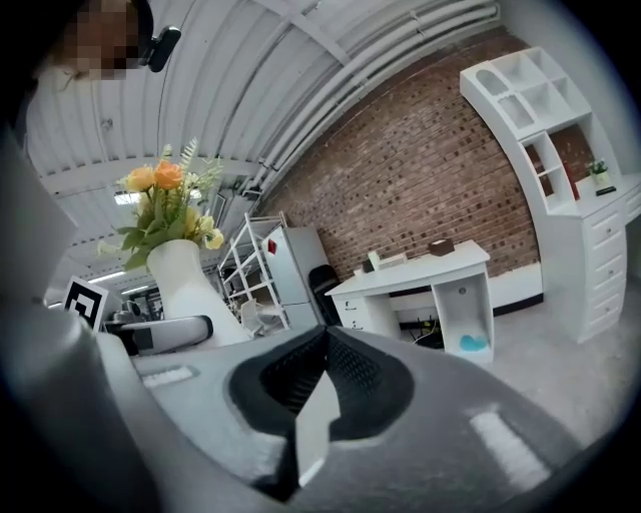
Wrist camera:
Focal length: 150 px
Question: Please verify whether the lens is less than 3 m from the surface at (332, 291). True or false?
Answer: True.

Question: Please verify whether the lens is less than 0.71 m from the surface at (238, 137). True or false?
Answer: False.

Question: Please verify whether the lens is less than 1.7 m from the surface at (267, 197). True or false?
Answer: False.

